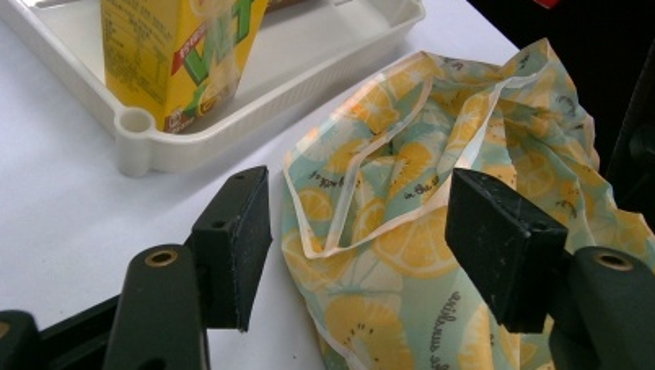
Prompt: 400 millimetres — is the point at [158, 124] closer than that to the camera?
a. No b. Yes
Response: b

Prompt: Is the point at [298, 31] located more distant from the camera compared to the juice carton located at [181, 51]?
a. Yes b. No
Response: a

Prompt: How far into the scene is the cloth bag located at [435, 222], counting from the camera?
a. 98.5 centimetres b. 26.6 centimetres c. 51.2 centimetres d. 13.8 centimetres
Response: d

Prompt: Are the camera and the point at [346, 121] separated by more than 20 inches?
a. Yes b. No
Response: b

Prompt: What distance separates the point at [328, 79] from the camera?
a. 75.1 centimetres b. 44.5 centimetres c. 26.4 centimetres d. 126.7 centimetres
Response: c

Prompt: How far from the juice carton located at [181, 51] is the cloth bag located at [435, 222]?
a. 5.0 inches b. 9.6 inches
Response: a

